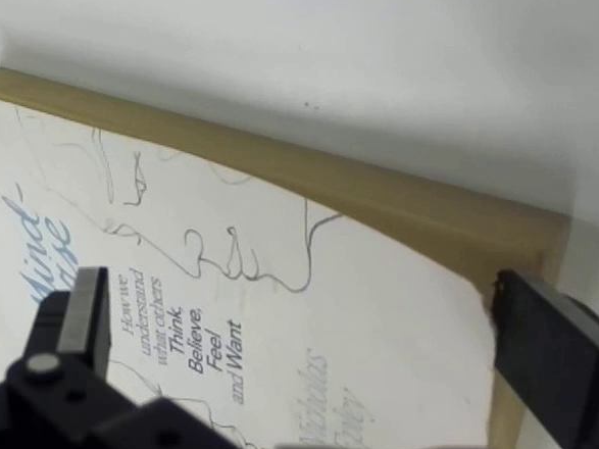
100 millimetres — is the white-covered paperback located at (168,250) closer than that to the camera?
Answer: nope
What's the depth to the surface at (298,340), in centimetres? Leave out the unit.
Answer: 22.0
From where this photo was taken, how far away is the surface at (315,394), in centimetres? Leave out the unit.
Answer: 22.6
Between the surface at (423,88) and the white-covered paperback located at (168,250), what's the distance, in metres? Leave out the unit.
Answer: 0.100
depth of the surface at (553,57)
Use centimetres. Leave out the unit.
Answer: 17.1
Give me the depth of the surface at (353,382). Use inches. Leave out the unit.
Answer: 8.4
